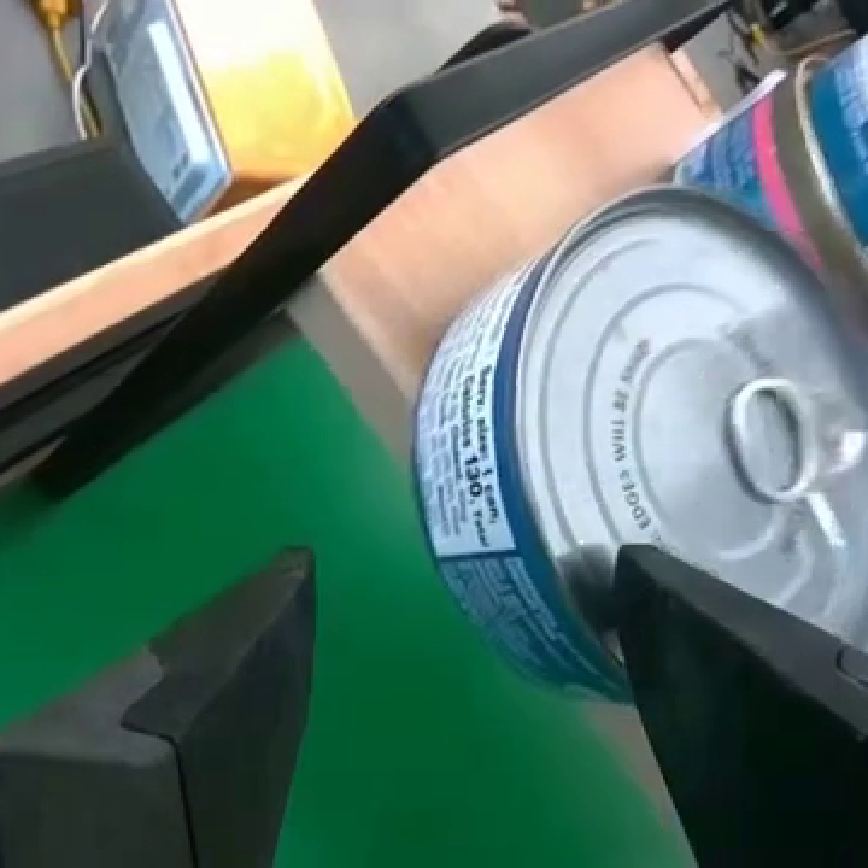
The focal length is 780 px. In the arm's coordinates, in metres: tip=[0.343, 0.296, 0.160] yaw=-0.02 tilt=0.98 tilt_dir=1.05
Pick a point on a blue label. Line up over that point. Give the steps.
Blue label: pixel (493, 483)
Where the gripper would land: (469, 577)
Error right in the image ≈ -0.003 m
Error up in the image ≈ 0.010 m
Image right, in the arm's axes = (cos(yaw), sin(yaw)) = (cos(-0.02), sin(-0.02)) = (1.000, -0.020)
Image up, in the arm's axes = (-sin(yaw), cos(yaw)) = (0.020, 1.000)
Move = error right × image right + error up × image up = -0.003 × (1.000, -0.020) + 0.010 × (0.020, 1.000) = (-0.003, 0.010) m
Target = tip + move = (0.343, 0.296) + (-0.003, 0.010) = (0.340, 0.306) m
Distance to move = √((-0.003)² + 0.010²) = 0.010 m
Lined up to begin with (within 0.02 m)? 0.010 < 0.02, so yes
